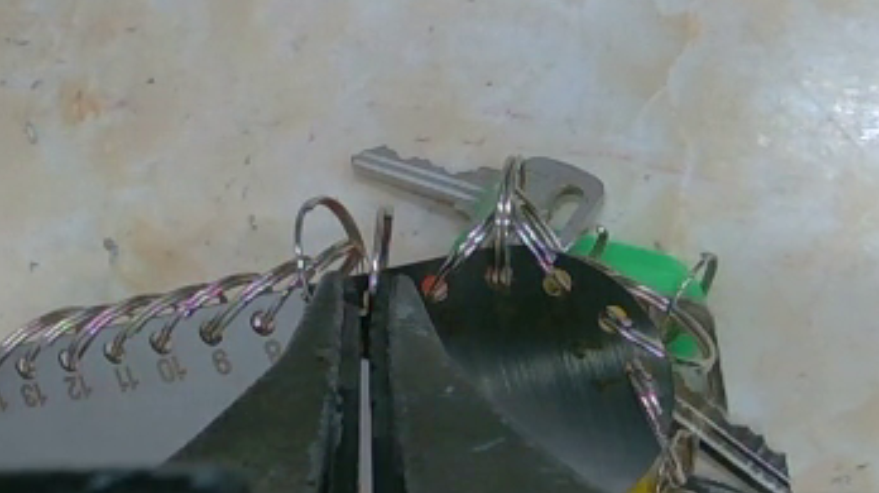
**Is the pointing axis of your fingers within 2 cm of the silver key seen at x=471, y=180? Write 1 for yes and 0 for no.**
0

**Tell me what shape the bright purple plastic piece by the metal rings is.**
It's green, not purple, and roundish.

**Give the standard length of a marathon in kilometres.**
About 42.2 kilometres

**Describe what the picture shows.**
Dark gripper jaws are in front of a row of metal rings on numbered plates, with keys lying on a mottled beige surface.

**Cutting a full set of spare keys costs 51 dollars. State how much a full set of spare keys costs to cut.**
A full set of spare keys costs 51 dollars to cut.

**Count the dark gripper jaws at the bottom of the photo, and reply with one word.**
Two

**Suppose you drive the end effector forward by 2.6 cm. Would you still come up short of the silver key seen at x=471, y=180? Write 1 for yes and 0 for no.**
1

